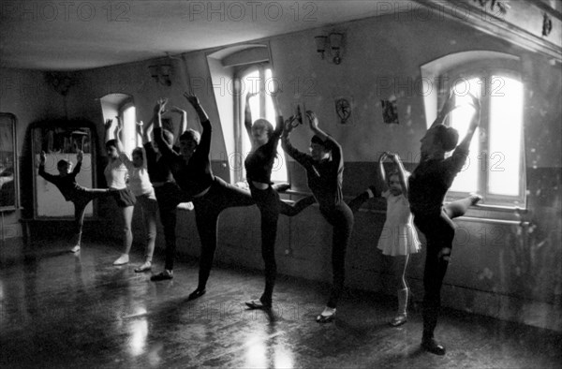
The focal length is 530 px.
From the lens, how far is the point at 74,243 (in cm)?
876

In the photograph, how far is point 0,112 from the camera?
934 centimetres

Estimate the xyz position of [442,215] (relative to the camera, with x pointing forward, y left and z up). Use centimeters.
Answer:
(419, -128, -25)

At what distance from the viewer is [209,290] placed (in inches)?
244

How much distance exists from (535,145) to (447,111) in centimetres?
120

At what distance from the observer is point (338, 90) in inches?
237

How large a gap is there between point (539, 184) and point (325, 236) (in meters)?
2.55

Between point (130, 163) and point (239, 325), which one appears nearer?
point (239, 325)

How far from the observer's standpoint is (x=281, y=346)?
4445 millimetres

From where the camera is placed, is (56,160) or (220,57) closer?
(220,57)

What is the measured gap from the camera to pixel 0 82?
9211 mm

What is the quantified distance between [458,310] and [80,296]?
4113mm

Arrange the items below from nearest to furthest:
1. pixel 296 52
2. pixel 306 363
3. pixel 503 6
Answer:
pixel 503 6, pixel 306 363, pixel 296 52

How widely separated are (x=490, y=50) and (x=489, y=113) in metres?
0.71

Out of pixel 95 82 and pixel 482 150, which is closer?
pixel 482 150

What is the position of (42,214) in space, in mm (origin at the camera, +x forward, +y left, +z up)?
(9711, 4392, -561)

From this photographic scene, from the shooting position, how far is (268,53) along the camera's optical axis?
6.67 metres

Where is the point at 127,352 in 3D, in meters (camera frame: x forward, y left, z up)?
(4.36, 1.27, -1.39)

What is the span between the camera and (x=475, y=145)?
17.5 ft

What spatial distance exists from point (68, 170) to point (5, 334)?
3.79 m

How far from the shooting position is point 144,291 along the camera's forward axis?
6117 millimetres

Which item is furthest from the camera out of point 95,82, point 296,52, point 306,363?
point 95,82

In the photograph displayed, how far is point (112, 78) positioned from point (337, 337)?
656cm
